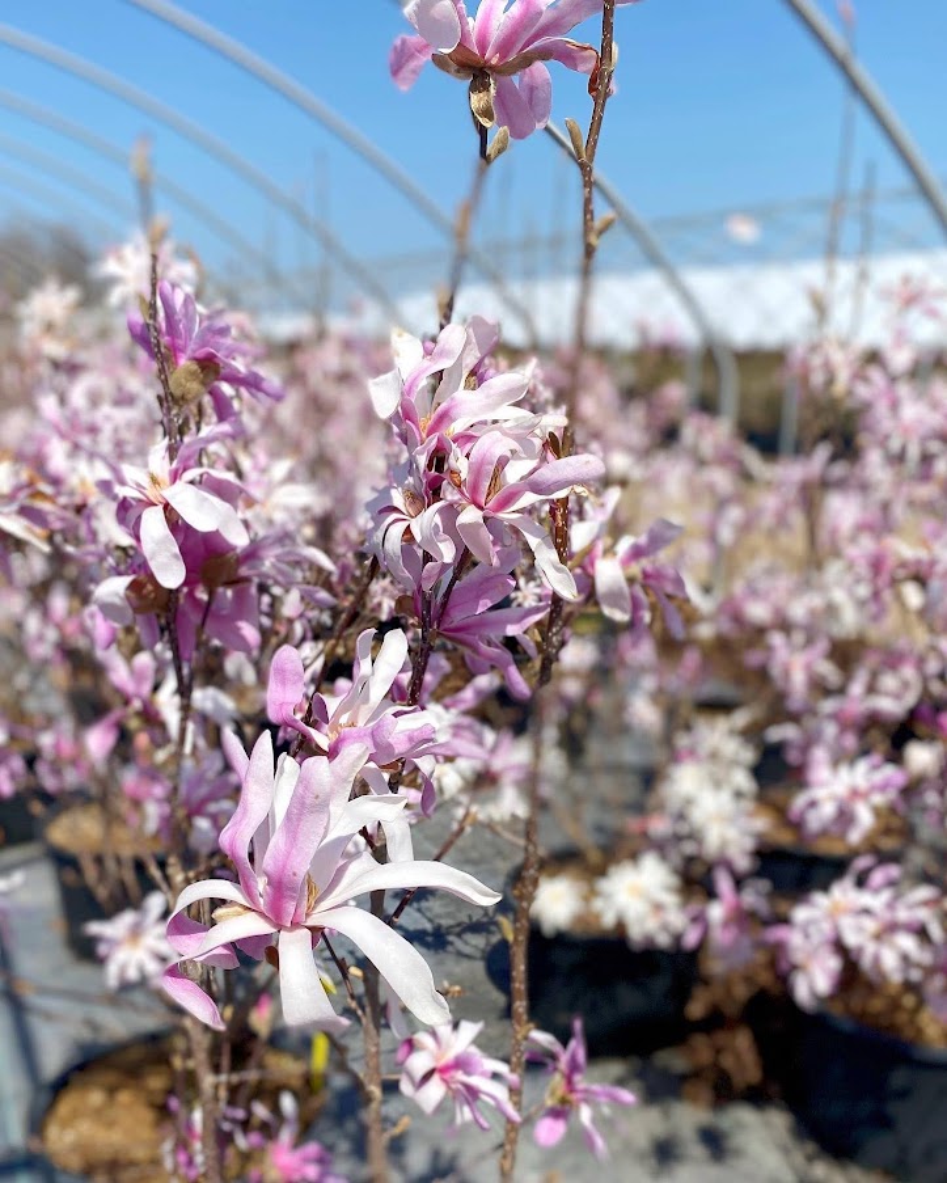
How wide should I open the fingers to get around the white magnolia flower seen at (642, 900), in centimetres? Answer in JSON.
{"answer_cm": 8}
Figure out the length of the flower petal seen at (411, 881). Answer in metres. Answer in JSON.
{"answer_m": 0.07}
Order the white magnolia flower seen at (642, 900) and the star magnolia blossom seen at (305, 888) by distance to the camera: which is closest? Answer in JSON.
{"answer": "star magnolia blossom"}
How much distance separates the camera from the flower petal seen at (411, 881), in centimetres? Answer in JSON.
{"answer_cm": 58}
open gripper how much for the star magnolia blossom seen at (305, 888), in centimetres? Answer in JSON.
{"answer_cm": 11}
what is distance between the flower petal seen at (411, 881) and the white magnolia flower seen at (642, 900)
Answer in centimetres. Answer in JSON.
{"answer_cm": 72}
